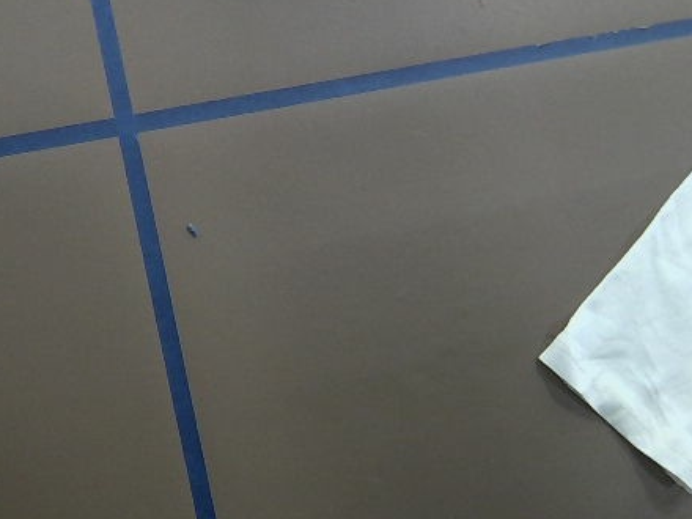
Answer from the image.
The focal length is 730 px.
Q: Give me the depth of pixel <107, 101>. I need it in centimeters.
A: 37.7 cm
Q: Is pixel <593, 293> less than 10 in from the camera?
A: No
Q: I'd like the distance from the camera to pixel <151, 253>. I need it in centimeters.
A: 37.7 cm
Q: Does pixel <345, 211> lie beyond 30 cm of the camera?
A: Yes
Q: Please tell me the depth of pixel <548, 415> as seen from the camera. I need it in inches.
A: 16.2 in
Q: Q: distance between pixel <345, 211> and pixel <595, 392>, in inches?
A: 6.8 in
